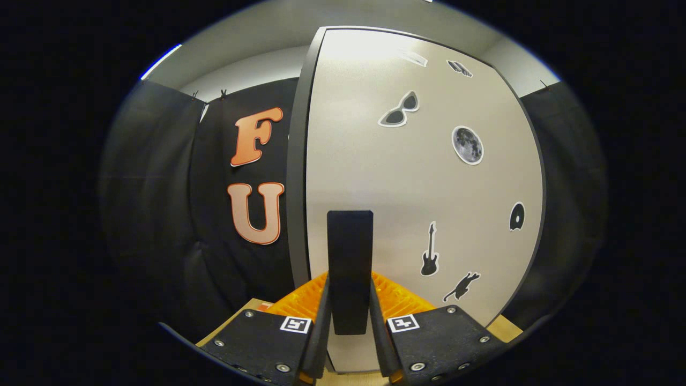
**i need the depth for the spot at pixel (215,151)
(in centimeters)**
69.9 centimeters

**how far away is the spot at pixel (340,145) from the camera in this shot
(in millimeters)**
145 millimeters

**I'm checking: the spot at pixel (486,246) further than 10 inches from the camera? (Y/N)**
N

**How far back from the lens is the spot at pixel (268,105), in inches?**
26.5 inches

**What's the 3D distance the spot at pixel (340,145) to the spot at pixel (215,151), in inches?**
36.1 inches

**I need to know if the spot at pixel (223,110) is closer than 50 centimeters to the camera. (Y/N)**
N

